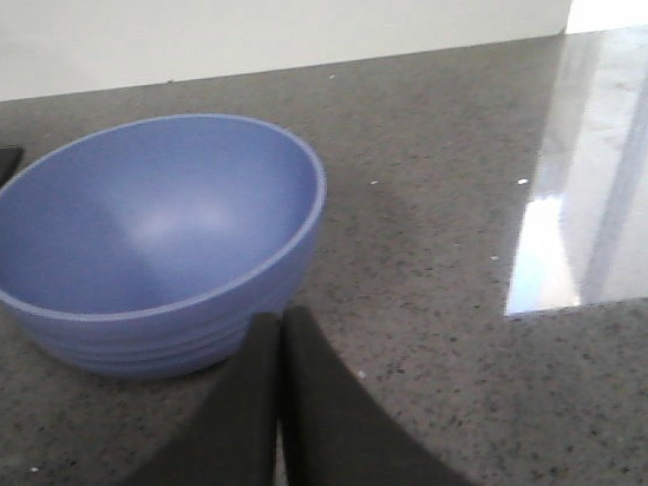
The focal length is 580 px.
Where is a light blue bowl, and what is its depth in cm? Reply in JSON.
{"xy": [136, 247], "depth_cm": 31.9}
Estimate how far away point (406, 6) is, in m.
0.543
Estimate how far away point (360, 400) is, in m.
0.080
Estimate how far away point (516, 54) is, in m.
0.518
